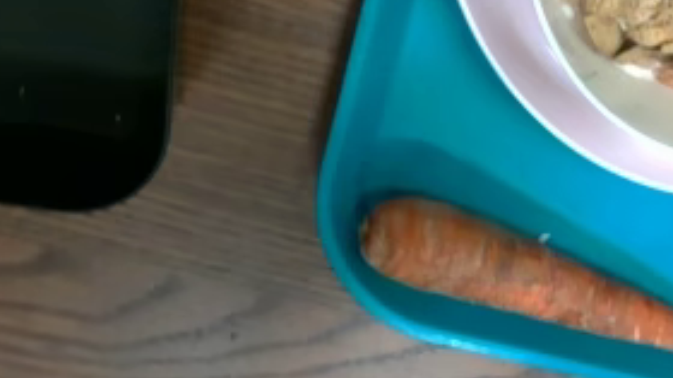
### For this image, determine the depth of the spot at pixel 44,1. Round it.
24 centimetres

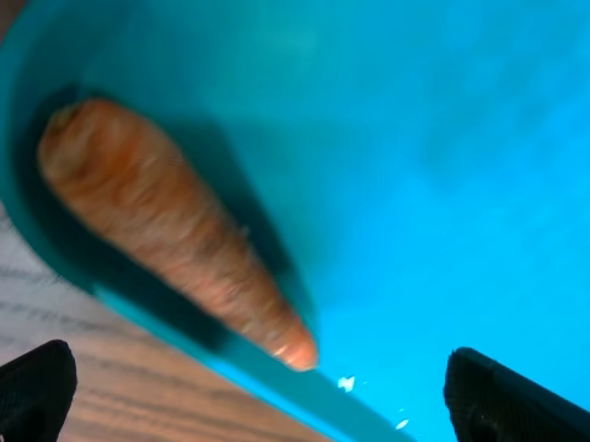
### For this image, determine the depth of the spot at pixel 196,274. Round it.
10 centimetres

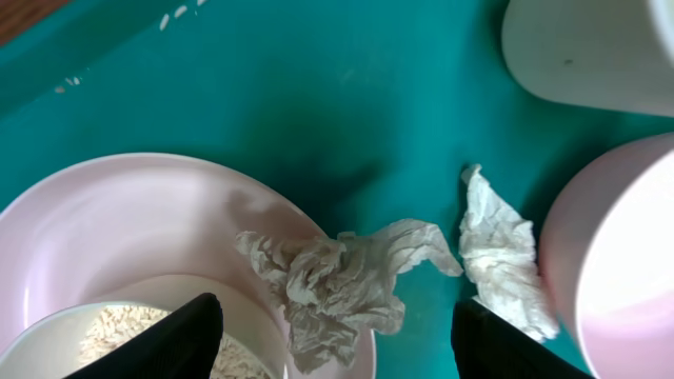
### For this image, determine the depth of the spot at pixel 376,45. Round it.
15 centimetres

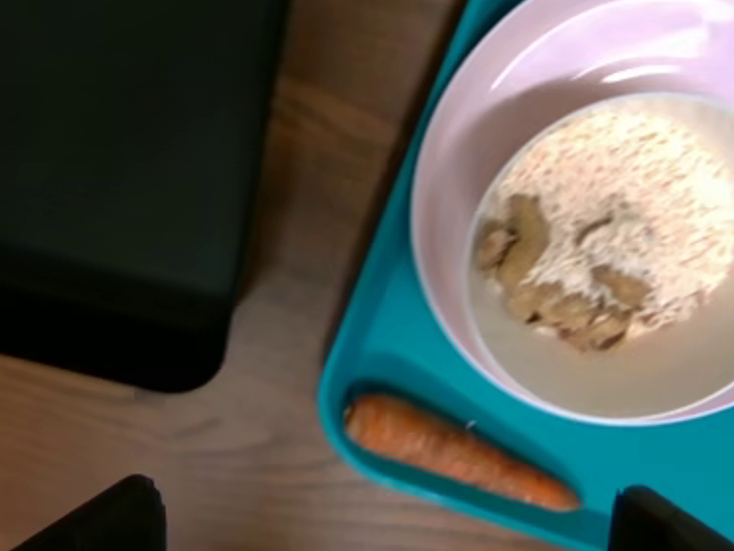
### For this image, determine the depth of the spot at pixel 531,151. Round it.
24 centimetres

